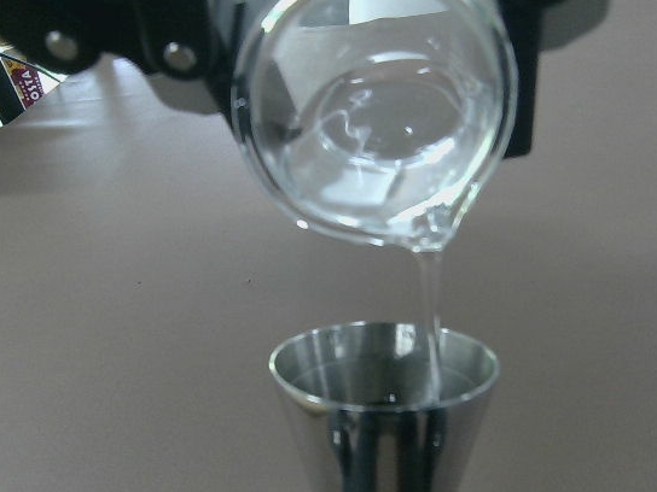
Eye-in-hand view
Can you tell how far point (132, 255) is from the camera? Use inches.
20.0
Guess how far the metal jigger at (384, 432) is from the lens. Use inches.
4.2
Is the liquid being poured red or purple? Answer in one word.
Clear
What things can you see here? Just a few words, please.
Clear container, metal cup, liquid, black gripper
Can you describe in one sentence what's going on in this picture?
A black gripper tilts a clear container so that a clear liquid pours from it into a shiny metal cup below.
